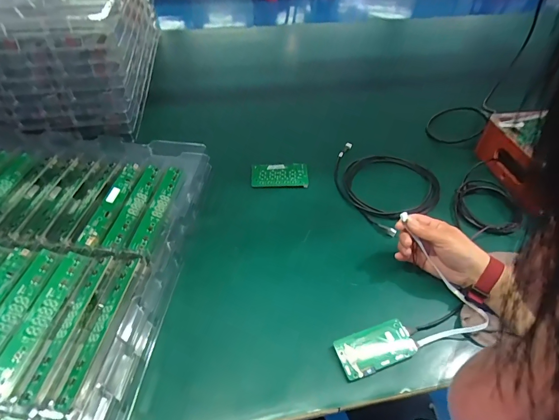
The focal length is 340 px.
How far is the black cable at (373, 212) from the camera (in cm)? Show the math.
Opposite edges: (334, 169), (437, 203)
True span ≈ 21.0 cm
Span in pixels = √((437 - 334)² + (203 - 169)²) = 108 px
Depth = focal length · true span / span in pixels = 340 · 21.0 / 108 = 66.1 cm
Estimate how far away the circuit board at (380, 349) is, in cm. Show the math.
Opposite edges: (340, 362), (409, 333)
True span ≈ 9.5 cm
Span in pixels = √((409 - 340)² + (362 - 333)²) = 75 px
Depth = focal length · true span / span in pixels = 340 · 9.5 / 75 = 43.1 cm
